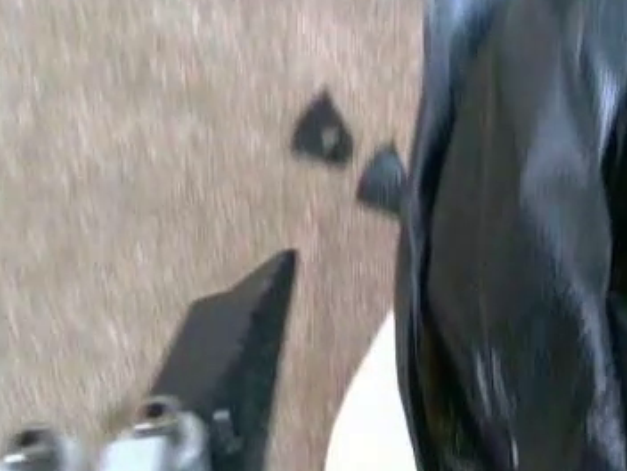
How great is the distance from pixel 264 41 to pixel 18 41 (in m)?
0.160

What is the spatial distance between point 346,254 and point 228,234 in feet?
0.267

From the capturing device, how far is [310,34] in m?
0.458

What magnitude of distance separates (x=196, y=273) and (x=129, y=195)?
5.7 cm

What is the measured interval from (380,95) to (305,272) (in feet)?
0.431

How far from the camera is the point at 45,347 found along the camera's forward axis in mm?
339

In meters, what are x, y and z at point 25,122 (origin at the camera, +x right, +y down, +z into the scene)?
(-0.176, -0.051, 0.380)

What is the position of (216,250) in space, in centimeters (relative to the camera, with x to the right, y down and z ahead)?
(-6.2, 0.8, 38.5)

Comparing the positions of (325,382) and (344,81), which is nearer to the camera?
(325,382)

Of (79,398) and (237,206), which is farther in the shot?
(237,206)

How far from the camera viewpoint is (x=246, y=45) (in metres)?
0.439

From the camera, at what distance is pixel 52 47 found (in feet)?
1.313

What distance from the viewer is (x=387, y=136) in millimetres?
447

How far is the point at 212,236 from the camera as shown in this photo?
1.270 ft

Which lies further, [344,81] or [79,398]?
[344,81]

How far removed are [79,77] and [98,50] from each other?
0.067 ft

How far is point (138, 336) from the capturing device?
1.162ft

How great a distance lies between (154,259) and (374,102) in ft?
0.625

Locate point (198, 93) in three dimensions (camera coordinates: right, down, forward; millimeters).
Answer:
(-78, -73, 417)

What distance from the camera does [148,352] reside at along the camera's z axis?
0.353 metres

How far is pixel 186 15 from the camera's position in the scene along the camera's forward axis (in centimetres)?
43.4
